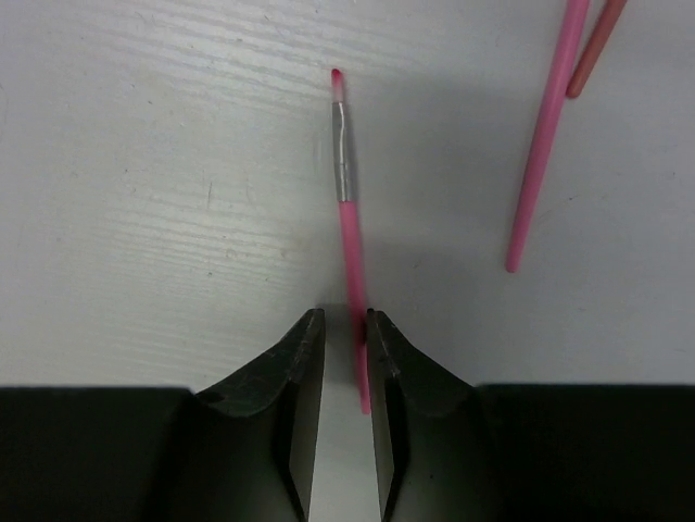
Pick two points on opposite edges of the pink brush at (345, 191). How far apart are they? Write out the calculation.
Real size: about 12.0 cm
Endpoints: (333, 69), (369, 413)
Apparent size = sqrt((369 - 333)^2 + (413 - 69)^2) = 346 px
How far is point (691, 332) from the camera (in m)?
0.15
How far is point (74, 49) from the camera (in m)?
0.12
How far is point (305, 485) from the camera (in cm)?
8.9
